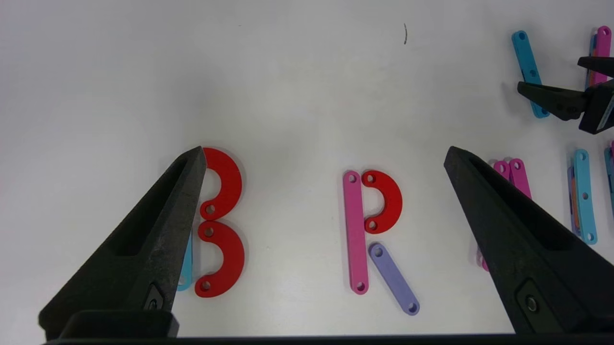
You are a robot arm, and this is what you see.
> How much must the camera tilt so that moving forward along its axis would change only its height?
Approximately 13°.
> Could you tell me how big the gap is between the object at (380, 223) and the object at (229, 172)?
Approximately 13.1 centimeters.
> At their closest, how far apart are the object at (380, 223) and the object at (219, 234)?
Approximately 13.0 centimeters.
